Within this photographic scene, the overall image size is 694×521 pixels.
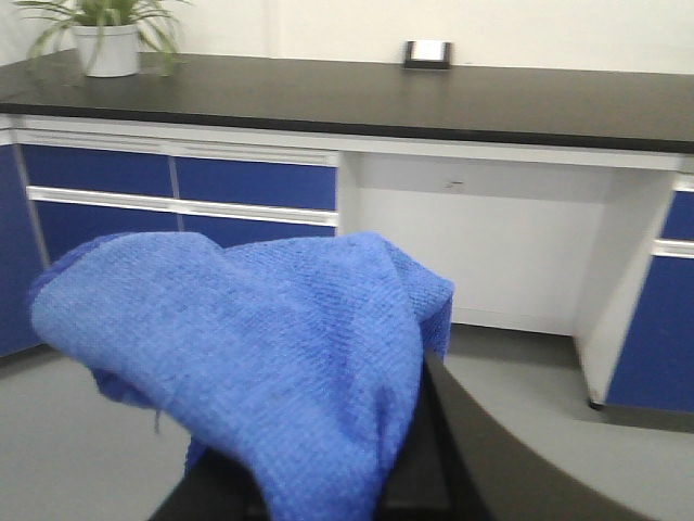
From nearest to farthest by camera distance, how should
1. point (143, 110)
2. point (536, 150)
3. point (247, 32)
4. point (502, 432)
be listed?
point (502, 432), point (536, 150), point (143, 110), point (247, 32)

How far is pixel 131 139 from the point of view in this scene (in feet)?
4.078

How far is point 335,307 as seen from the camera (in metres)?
0.105

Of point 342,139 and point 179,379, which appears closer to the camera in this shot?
point 179,379

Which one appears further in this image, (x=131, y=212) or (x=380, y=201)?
(x=380, y=201)

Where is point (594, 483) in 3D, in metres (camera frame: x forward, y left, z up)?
(1.245, -0.571, -0.554)

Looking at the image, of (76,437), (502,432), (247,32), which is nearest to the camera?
(502,432)

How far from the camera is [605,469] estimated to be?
128.6 centimetres

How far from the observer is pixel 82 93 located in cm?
131.6

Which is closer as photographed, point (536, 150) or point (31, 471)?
point (536, 150)

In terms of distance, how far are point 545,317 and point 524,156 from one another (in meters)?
0.768

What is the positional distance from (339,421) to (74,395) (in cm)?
160.7

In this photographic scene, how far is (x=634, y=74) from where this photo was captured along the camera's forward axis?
159.6 centimetres

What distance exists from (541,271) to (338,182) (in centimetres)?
76.0

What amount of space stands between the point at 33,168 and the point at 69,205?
0.119m

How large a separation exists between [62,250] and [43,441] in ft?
1.563

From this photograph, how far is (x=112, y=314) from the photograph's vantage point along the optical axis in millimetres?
101

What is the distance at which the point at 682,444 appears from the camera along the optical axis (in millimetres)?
1356

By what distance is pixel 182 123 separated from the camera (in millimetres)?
1189

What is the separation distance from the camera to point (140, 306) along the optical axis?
0.331ft

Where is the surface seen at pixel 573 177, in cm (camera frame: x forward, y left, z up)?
(146.5, -61.5, 17.8)

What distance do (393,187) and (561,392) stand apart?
2.452 ft

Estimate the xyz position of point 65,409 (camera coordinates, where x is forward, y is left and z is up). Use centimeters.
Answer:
(141.6, 73.3, -43.7)
